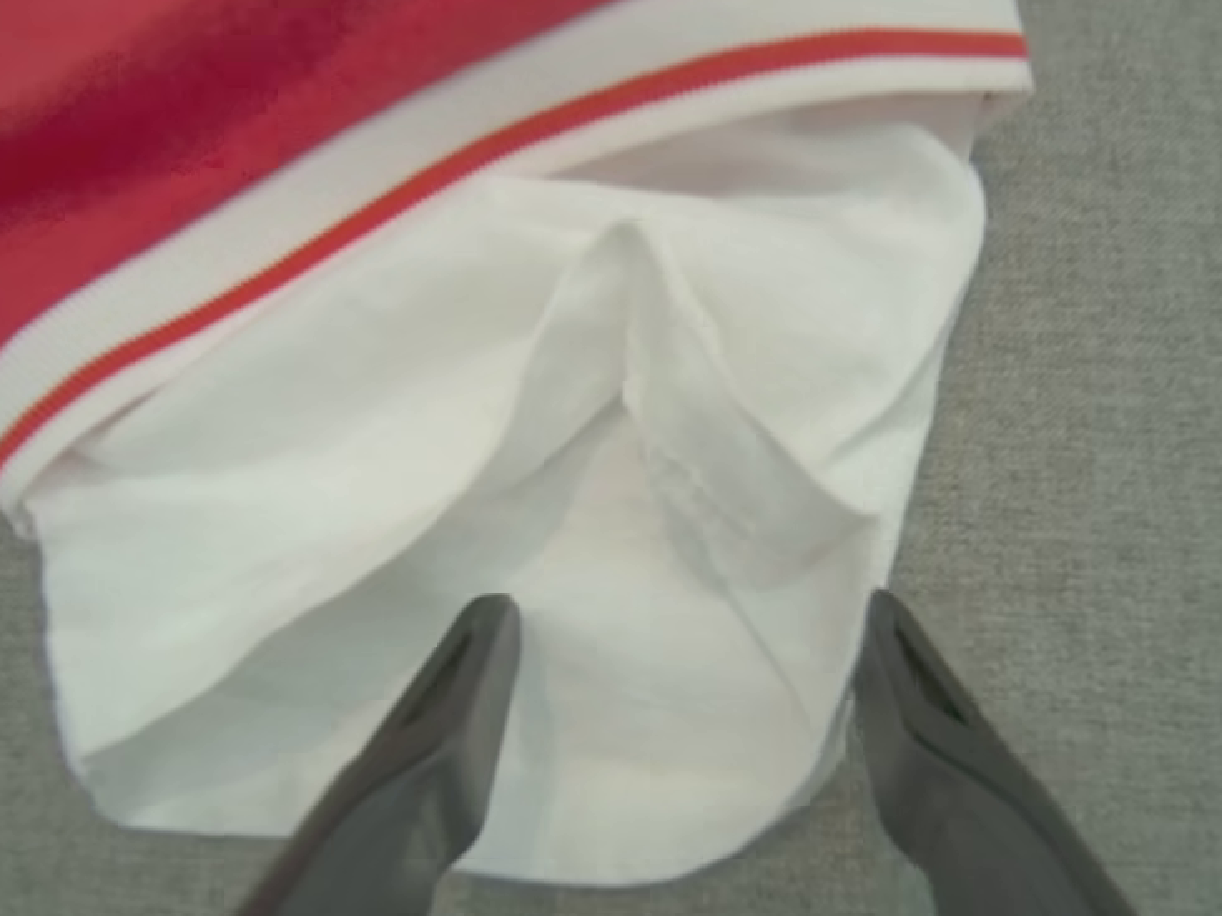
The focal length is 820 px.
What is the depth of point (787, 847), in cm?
10.8
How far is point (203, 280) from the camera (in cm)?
11.4
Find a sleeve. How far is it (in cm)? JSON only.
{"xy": [418, 456], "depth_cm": 11.0}
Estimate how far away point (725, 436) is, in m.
0.096
